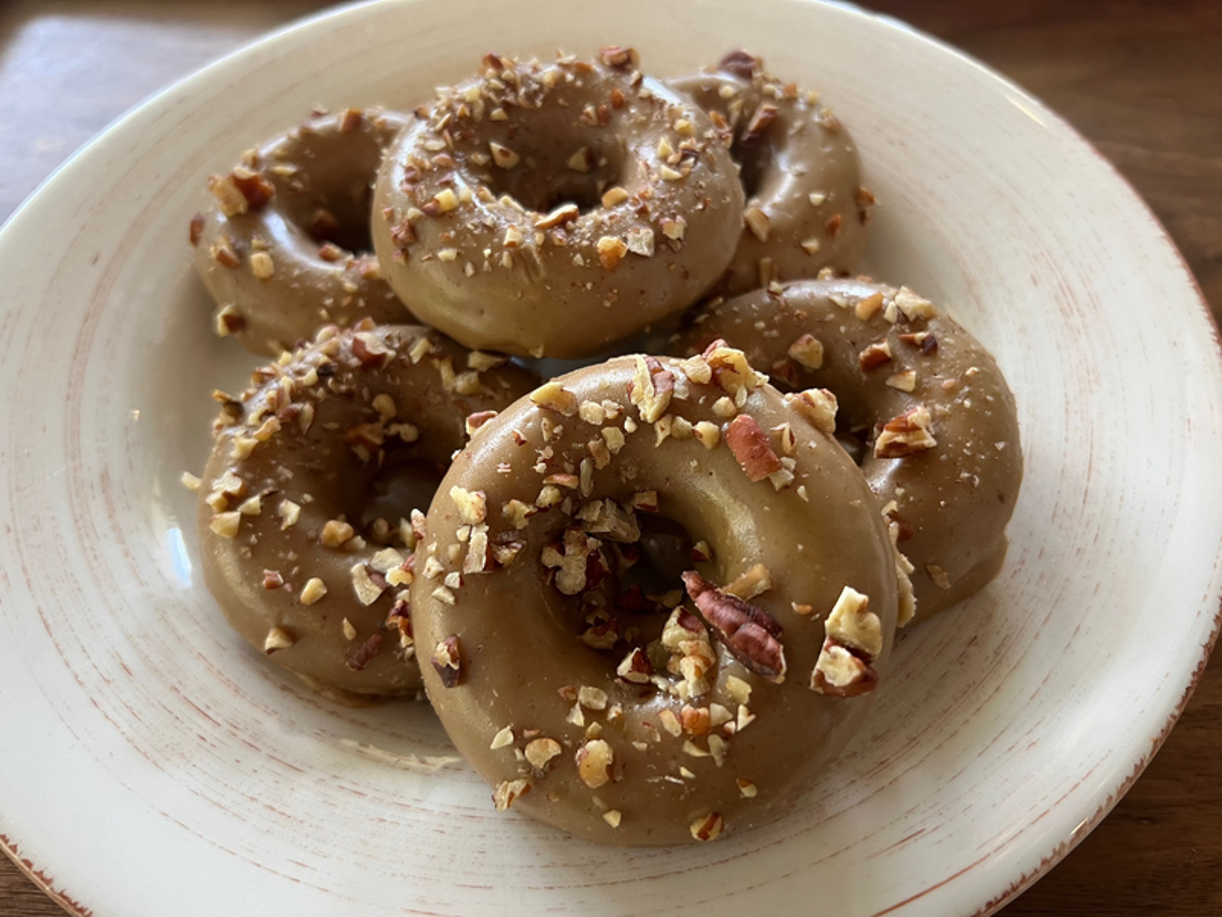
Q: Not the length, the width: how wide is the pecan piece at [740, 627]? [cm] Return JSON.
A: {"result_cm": 0.7}
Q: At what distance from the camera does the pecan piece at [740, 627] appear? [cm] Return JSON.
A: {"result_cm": 16.8}
